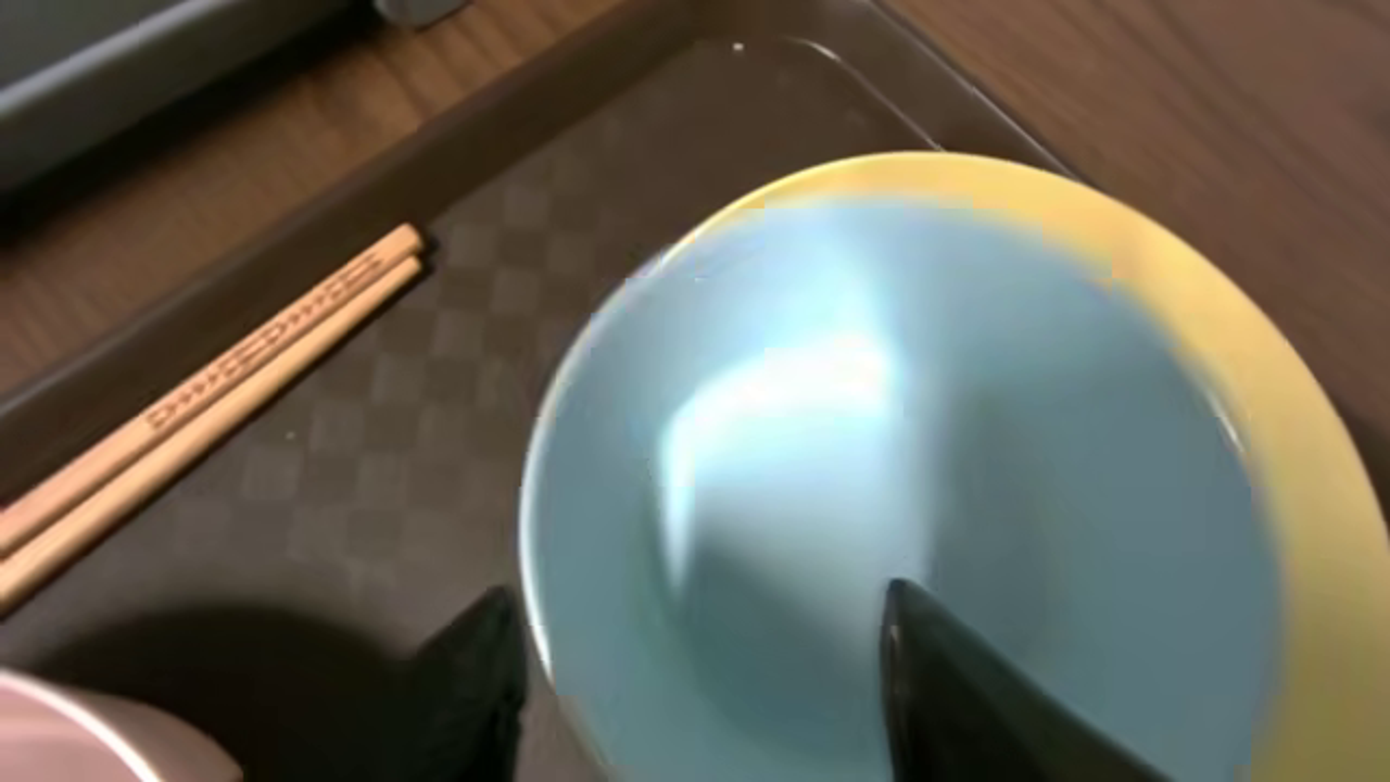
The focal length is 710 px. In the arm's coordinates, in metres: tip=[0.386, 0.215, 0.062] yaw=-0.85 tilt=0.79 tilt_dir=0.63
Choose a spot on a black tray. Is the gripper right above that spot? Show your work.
Black tray: at (331, 531)
Spot straight below the gripper: (662, 648)
Offset right in the picture ≈ -0.076 m
Offset up in the picture ≈ 0.024 m
Picture right, in the arm's axes = (cos(yaw), sin(yaw)) = (cos(-0.85), sin(-0.85)) = (0.660, -0.751)
Picture up, in the arm's axes = (-sin(yaw), cos(yaw)) = (0.751, 0.660)
Move = offset right × picture right + offset up × picture up = -0.076 × (0.660, -0.751) + 0.024 × (0.751, 0.660) = (-0.032, 0.073) m
Goal = tip + move = (0.386, 0.215) + (-0.032, 0.073) = (0.354, 0.288) m
Distance to move = √((-0.032)² + 0.073²) = 0.080 m
Lined up (within 0.02 m)? 0.080 ≥ 0.02, so no
